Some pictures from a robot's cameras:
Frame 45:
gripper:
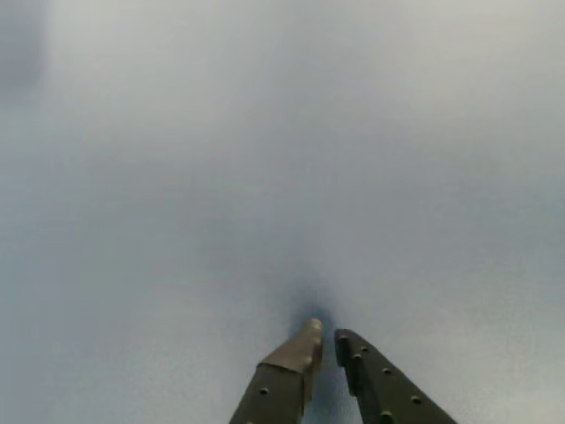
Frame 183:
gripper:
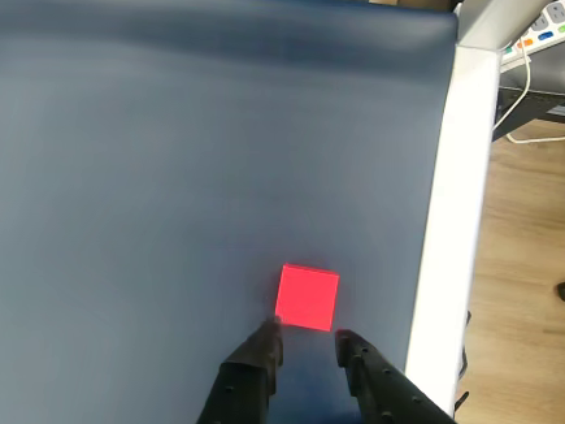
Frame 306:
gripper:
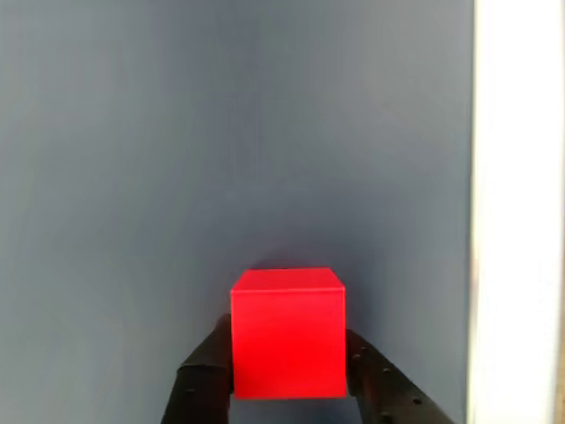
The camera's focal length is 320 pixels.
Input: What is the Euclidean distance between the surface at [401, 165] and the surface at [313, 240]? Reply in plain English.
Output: Between the surface at [401, 165] and the surface at [313, 240], the distance is 5.3 cm.
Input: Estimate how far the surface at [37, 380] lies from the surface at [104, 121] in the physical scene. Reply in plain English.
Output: The 3D distance between the surface at [104, 121] and the surface at [37, 380] comes to 12.9 cm.
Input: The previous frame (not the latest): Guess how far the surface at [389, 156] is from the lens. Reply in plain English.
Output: The surface at [389, 156] lies at roughly 20.2 cm from the camera.
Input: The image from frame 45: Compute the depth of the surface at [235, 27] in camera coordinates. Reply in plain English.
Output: The surface at [235, 27] appears at a camera distance of 14.8 cm.
